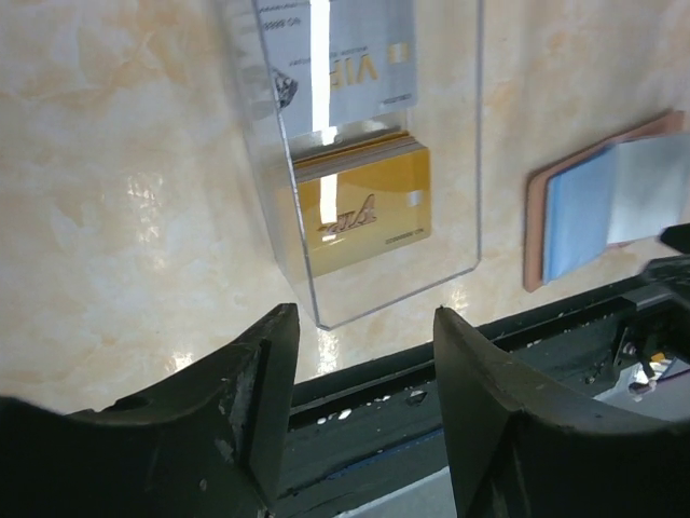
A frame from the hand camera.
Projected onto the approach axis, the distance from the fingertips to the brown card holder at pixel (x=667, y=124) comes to 240 mm.
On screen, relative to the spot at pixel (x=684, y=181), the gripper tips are lower.
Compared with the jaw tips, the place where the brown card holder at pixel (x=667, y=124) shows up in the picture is higher.
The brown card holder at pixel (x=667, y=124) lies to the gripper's right.
